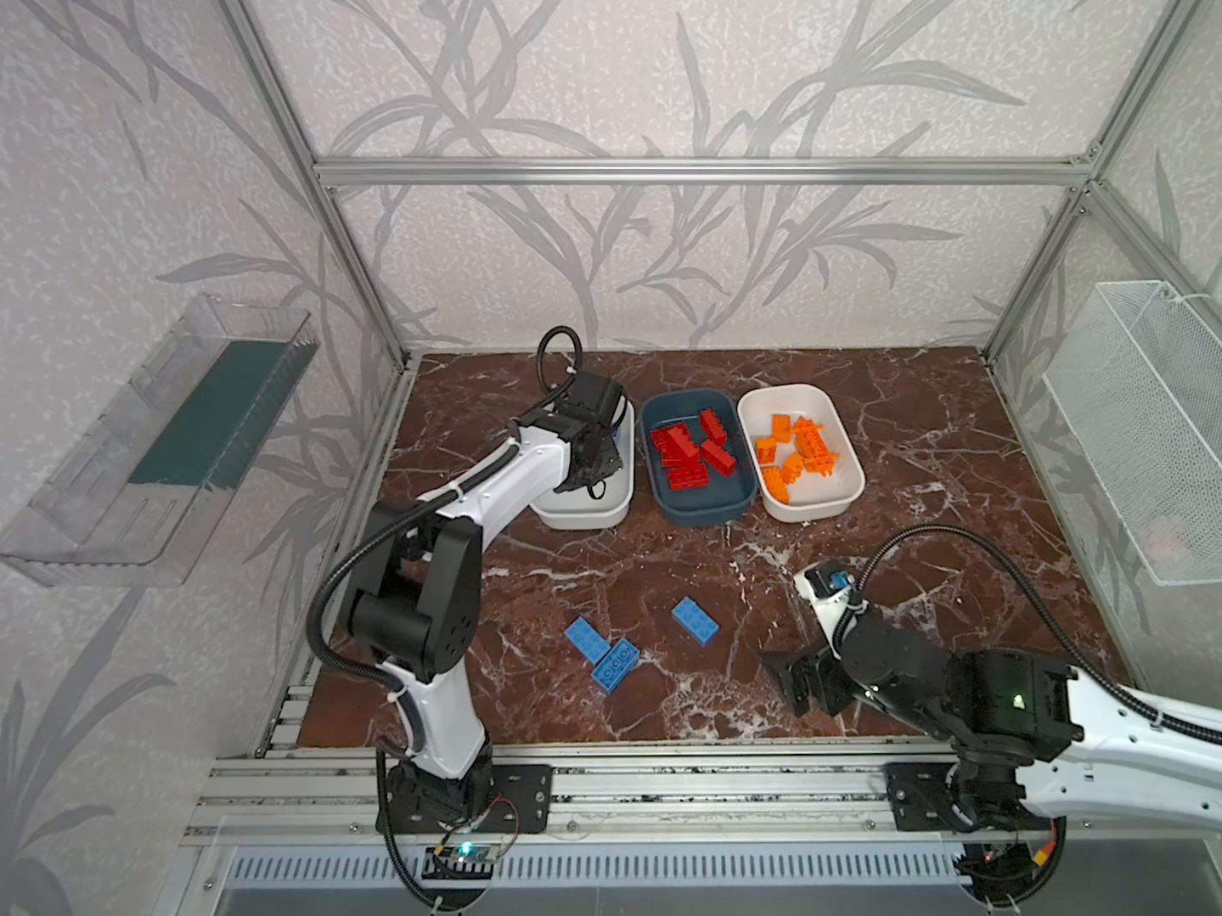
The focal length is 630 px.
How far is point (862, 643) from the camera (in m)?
0.55
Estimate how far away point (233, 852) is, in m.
0.72
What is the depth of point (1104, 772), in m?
0.59
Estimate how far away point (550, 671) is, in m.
0.85
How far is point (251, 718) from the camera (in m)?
0.85
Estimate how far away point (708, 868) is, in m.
0.71
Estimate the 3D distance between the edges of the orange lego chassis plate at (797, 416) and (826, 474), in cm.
11.3
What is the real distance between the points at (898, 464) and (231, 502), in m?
0.95
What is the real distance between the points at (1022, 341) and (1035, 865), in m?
0.85
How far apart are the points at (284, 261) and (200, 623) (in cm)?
50.9
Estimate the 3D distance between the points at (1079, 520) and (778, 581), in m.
0.53
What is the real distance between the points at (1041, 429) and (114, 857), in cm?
140.8
